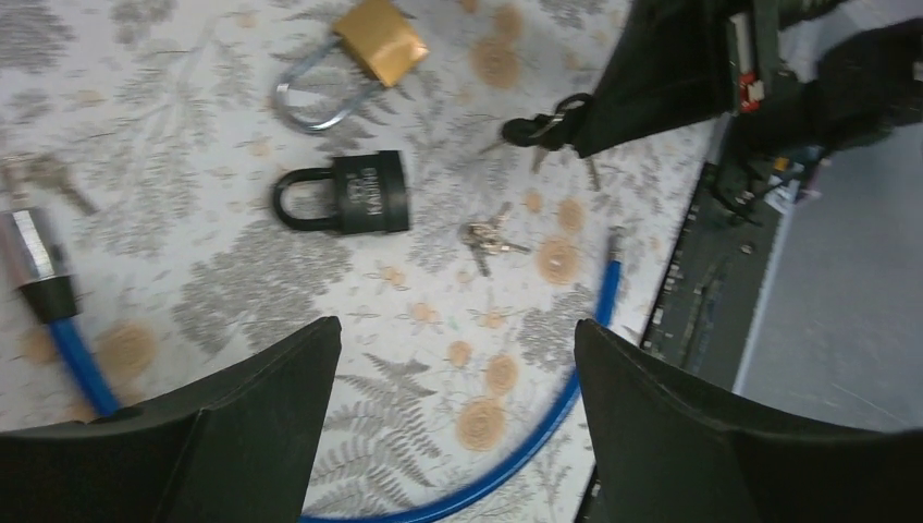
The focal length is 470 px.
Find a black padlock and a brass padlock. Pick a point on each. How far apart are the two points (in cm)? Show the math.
Black padlock: at (370, 190), depth: about 31.0 cm
Brass padlock: at (376, 35), depth: about 33.1 cm
Difference across the image: about 11.4 cm
Depth difference = 33.1 - 31.0 = 2.1 cm
Straight-line distance = sqrt(difference across the image^2 + depth difference^2) = sqrt(11.4^2 + 2.1^2) = 11.6 cm
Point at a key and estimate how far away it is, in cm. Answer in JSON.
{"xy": [49, 171], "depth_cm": 26.5}
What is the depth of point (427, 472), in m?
0.337
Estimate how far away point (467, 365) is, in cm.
35.6
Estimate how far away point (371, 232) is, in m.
0.316
